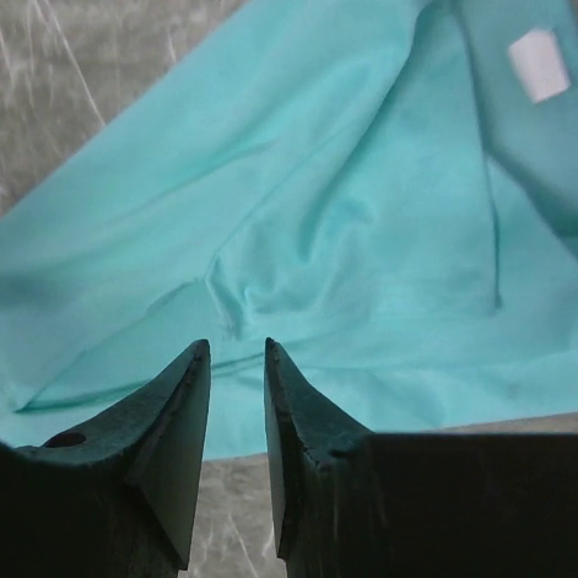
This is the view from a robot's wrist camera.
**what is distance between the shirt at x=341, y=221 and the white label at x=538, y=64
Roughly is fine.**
Around 11 centimetres, point to point.

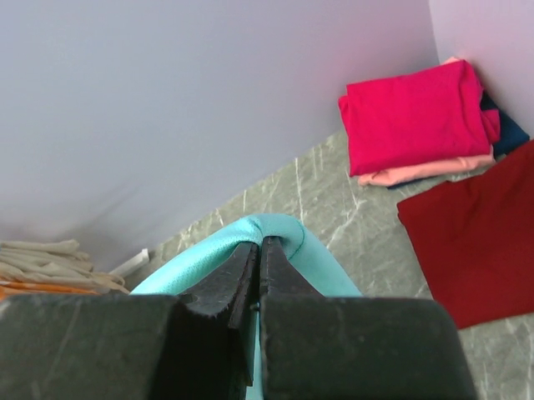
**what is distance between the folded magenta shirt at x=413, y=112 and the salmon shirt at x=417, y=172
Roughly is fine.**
Around 10 centimetres, point to point.

